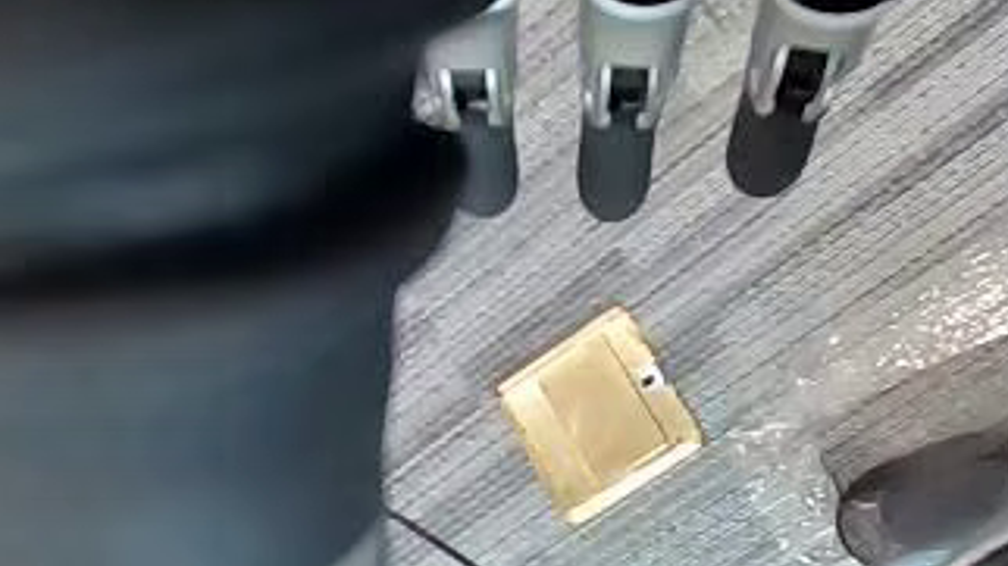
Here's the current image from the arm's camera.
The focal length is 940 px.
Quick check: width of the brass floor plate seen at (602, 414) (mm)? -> 116 mm.
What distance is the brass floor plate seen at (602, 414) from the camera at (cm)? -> 64.9 cm.
